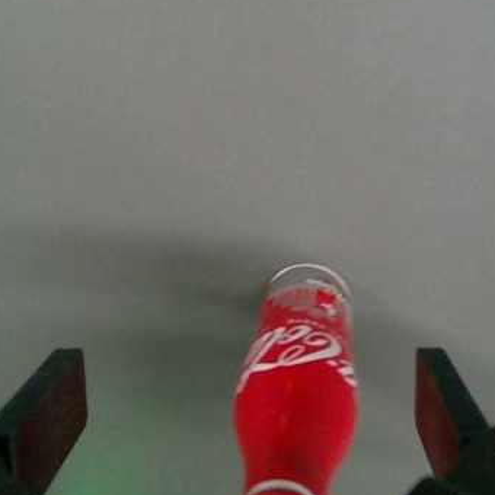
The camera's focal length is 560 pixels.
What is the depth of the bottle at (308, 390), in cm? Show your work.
True size ≈ 4.4 cm
Edges: (236, 390), (357, 390)
Size in the image = 357 − 236 = 121 px
Distance = focal length × true size ÷ size in the image = 560 × 4.4 ÷ 121 = 20.4 cm
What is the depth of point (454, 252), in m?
0.321
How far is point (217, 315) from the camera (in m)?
0.338
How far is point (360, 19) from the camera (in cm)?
30.2
